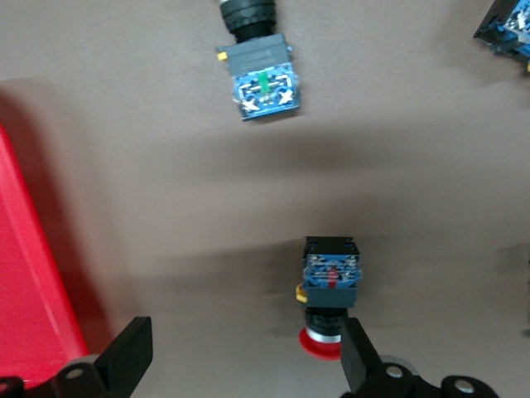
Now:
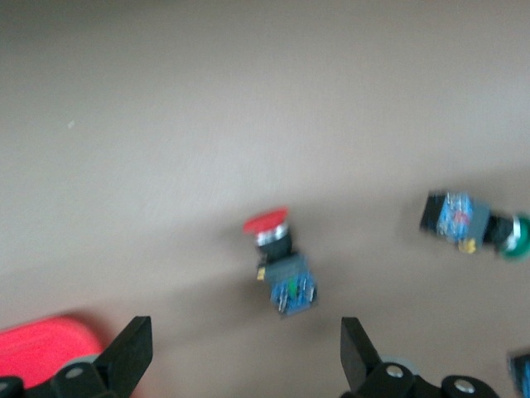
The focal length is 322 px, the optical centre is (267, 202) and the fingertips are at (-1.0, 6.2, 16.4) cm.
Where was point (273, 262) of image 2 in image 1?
[242, 41]
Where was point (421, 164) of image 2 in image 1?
out of view
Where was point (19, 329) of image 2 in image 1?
out of view
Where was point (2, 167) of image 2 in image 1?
out of view
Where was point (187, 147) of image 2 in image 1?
out of view
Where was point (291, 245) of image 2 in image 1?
[273, 19]
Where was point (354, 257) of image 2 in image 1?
[362, 60]
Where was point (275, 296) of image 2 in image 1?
[238, 89]
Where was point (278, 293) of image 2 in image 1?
[244, 84]
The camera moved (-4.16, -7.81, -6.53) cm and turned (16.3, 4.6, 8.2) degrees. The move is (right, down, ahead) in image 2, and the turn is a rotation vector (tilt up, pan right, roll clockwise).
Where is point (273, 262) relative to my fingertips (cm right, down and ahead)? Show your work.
Same point in image 1: (242, 41)
Lens distortion: small
With the camera's turn undone = (242, 41) rotated by (-16.3, -4.6, -8.2) degrees = (204, 149)
Disparity in y = 149 - 262 = -113 px
Pixels from centre = 149 - 202 = -53 px
Depth = (focal length * move down - pixels from centre * move ahead) / disparity = (322 * (-7.81) - (-53) * (-6.53)) / (-113) = (-2514.82 - 346.09) / (-113) = -2860.91 / (-113) = 25.3 cm
Right of the camera = (x - centre x) * depth / focal length = (273 - 267) * 25.3 / 322 = 0.5 cm
Down from the camera = (y - centre y) * depth / focal length = (262 - 202) * 25.3 / 322 = 4.7 cm
From the fingertips = (right, down, depth) - fingertips = (0.5, 4.7, 25.3) - (-1.0, 6.2, 16.4) = (1.5, -1.5, 8.9) cm
If I closed now, would that point be between the fingertips? no
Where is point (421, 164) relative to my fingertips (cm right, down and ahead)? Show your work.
Same point in image 1: out of view, so can't triangulate
Estimated depth ≈ 27.8 cm
Right of the camera = (x - centre x) * depth / focal length = (421 - 267) * 27.8 / 322 = 13.3 cm
Down from the camera = (y - centre y) * depth / focal length = (164 - 202) * 27.8 / 322 = -3.3 cm
From the fingertips = (right, down, depth) - fingertips = (13.3, -3.3, 27.8) - (-1.0, 6.2, 16.4) = (14.3, -9.5, 11.4) cm
If I closed now, would that point be between the fingertips? no
